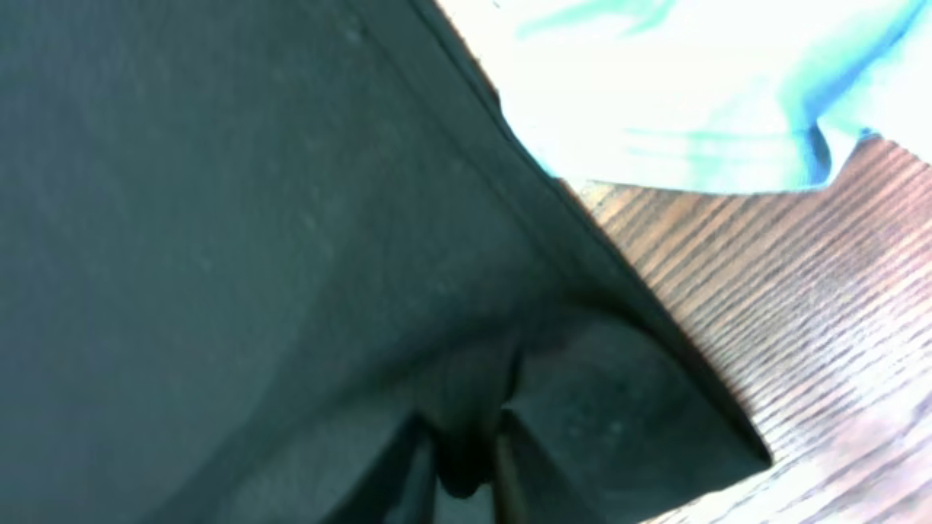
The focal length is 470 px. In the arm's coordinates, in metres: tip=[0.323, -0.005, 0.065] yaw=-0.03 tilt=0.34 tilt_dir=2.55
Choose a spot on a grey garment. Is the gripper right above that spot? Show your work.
Grey garment: pixel (286, 219)
Spot straight below the gripper: (525, 310)
Offset right in the picture ≈ -0.096 m
Offset up in the picture ≈ 0.026 m
Picture right, in the arm's axes = (cos(yaw), sin(yaw)) = (cos(-0.03), sin(-0.03)) = (1.000, -0.030)
Picture up, in the arm's axes = (-sin(yaw), cos(yaw)) = (0.030, 1.000)
Move = offset right * picture right + offset up * picture up = -0.096 * (1.000, -0.030) + 0.026 * (0.030, 1.000) = (-0.095, 0.029) m
Goal = tip + move = (0.323, -0.005) + (-0.095, 0.029) = (0.228, 0.024) m
Distance to move = sqrt((-0.095)^2 + 0.029^2) = 0.099 m
Lined up (within 0.02 m)? 0.099 >= 0.02, so no
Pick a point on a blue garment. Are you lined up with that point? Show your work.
Blue garment: pixel (693, 95)
Spot straight below the gripper: (525, 310)
Offset right in the picture ≈ 0.045 m
Offset up in the picture ≈ 0.069 m
Picture right, in the arm's axes = (cos(yaw), sin(yaw)) = (cos(-0.03), sin(-0.03)) = (1.000, -0.030)
Picture up, in the arm's axes = (-sin(yaw), cos(yaw)) = (0.030, 1.000)
Move = offset right * picture right + offset up * picture up = 0.045 * (1.000, -0.030) + 0.069 * (0.030, 1.000) = (0.047, 0.068) m
Goal = tip + move = (0.323, -0.005) + (0.047, 0.068) = (0.370, 0.063) m
Distance to move = sqrt(0.047^2 + 0.068^2) = 0.083 m
Lined up (within 0.02 m)? 0.083 >= 0.02, so no
